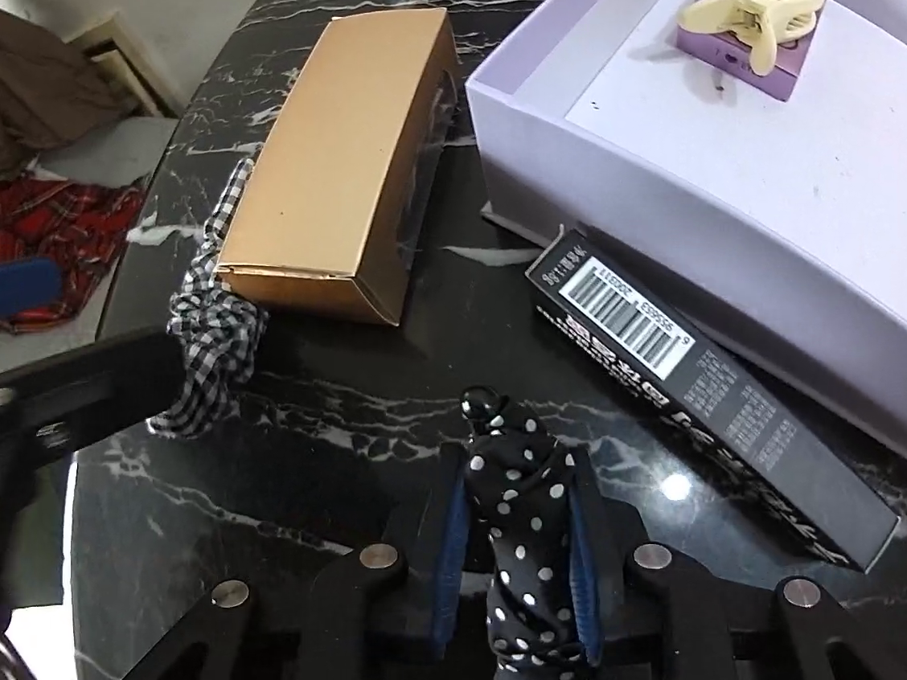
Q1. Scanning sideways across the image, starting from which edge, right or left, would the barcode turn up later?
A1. left

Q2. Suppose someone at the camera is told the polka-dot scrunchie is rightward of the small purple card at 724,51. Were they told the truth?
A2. no

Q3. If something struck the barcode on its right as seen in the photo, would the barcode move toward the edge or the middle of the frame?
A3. the middle

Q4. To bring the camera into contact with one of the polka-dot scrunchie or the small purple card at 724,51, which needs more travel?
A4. the small purple card

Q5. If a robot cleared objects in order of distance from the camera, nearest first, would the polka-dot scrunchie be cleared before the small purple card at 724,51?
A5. yes

